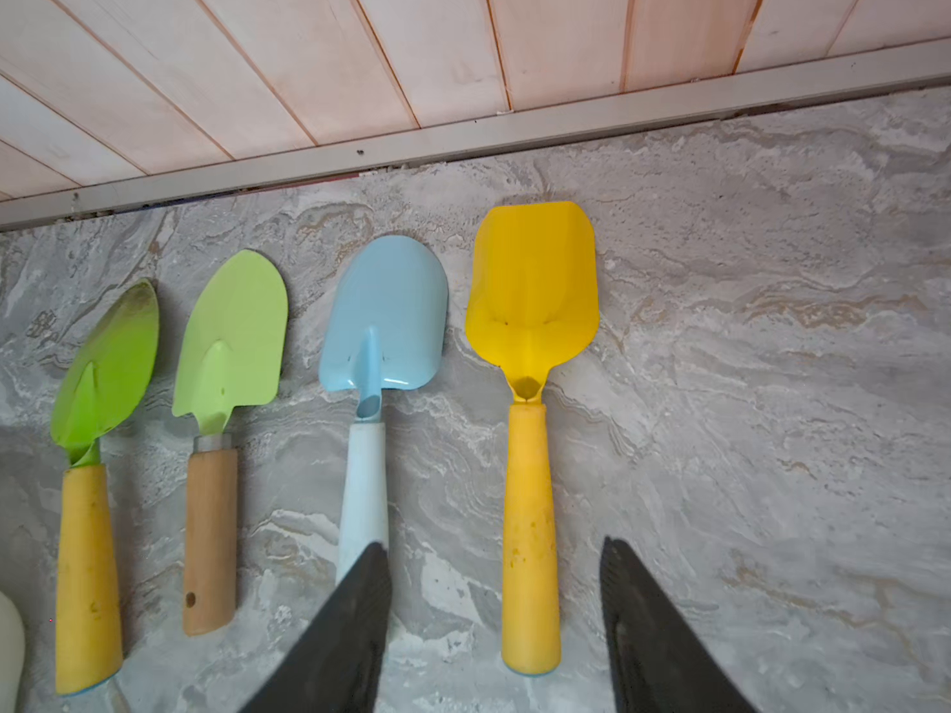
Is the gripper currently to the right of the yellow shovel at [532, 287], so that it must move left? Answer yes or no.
no
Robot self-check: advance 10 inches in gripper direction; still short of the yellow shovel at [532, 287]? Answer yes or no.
no
